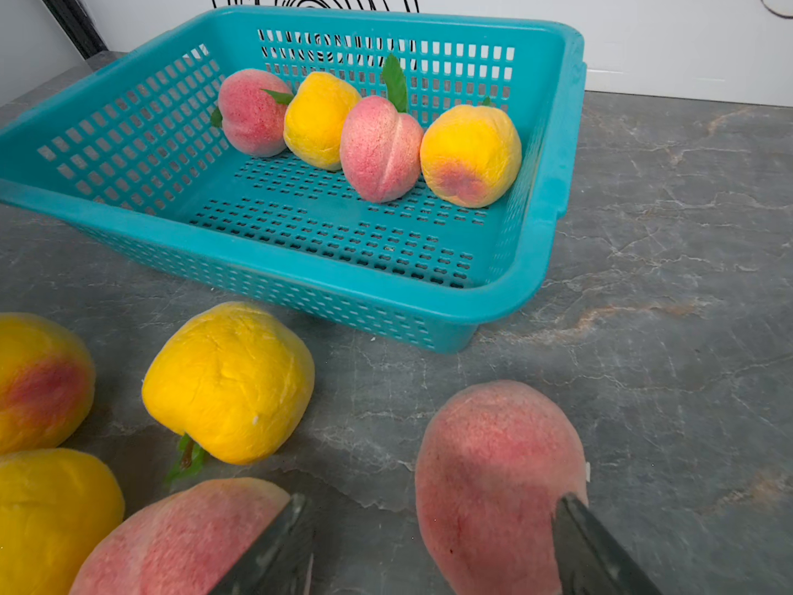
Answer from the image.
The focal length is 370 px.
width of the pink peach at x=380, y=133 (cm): 6.0
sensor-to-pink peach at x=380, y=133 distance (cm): 27.4
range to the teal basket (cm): 29.3
